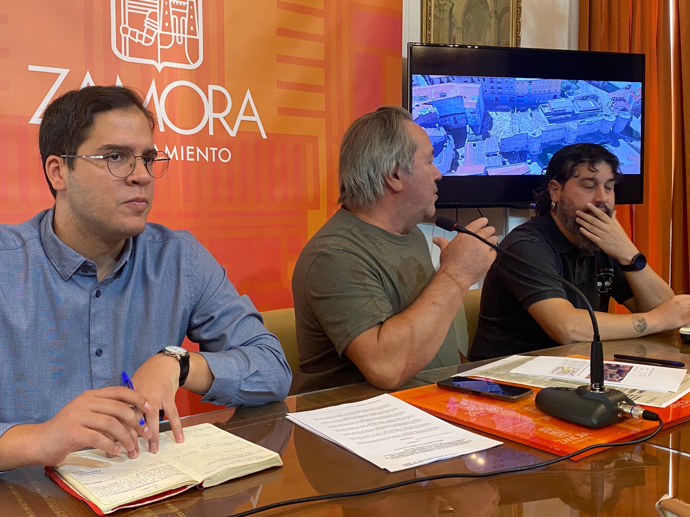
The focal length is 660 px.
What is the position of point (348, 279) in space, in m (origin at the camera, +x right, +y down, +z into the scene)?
(0.01, 0.05, 1.65)

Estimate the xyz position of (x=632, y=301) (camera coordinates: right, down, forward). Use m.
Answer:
(1.06, 0.16, 2.52)

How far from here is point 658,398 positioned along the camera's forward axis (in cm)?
125

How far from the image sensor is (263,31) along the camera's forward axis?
2.62m

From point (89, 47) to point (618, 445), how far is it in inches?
79.8

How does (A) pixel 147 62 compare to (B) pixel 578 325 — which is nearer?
(B) pixel 578 325

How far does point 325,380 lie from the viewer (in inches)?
68.2

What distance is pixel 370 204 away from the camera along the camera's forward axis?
6.23 feet

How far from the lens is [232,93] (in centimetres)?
256

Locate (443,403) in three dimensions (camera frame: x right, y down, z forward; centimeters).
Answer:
(17, 26, 120)

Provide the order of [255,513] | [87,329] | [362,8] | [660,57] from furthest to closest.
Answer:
[660,57], [362,8], [87,329], [255,513]

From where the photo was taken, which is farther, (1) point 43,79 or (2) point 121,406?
(1) point 43,79

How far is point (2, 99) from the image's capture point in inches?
80.5

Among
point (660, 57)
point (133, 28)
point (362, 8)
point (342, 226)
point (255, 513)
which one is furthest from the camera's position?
point (660, 57)

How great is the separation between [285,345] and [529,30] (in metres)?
2.71

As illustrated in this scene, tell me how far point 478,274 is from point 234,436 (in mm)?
921

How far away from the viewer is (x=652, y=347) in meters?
1.82

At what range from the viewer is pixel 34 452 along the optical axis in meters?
0.86

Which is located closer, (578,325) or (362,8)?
(578,325)

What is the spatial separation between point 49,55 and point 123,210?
1.13m

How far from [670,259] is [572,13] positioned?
5.66 ft

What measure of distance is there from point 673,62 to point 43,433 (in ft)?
14.9

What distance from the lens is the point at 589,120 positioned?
3.54 m
